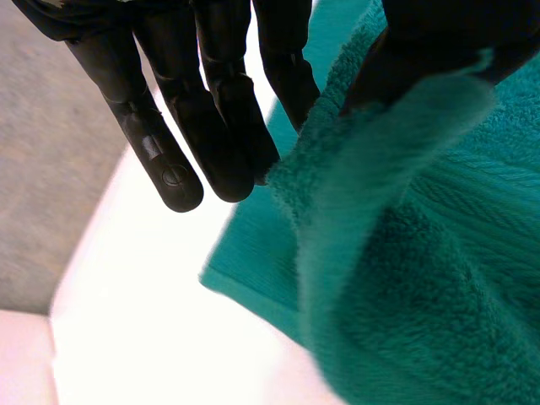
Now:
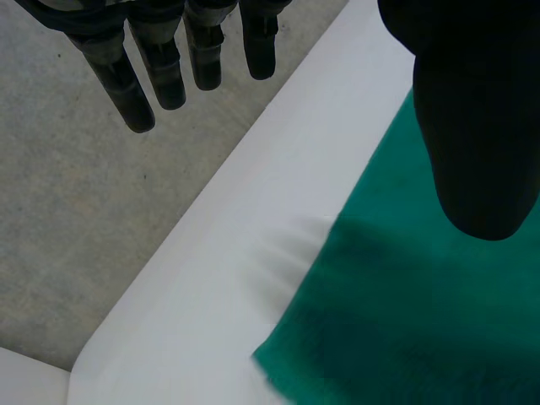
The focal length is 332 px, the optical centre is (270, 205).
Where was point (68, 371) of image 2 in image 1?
[46, 315]
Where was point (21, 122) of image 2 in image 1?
out of view
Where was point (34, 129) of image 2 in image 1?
out of view
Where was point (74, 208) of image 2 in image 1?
[4, 155]
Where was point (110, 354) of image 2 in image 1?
[84, 288]
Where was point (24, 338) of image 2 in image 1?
out of view
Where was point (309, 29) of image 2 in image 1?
out of view
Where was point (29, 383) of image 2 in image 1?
[9, 330]
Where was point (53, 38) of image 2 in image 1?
out of view
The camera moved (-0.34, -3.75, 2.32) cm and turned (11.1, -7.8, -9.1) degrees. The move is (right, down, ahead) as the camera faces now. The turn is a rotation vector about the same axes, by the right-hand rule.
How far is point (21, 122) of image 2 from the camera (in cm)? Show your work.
In image 1: out of view, so can't triangulate
Depth by eye ~ 51.2 cm
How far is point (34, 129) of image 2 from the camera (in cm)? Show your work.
In image 1: out of view, so can't triangulate
Depth by eye ~ 52.0 cm
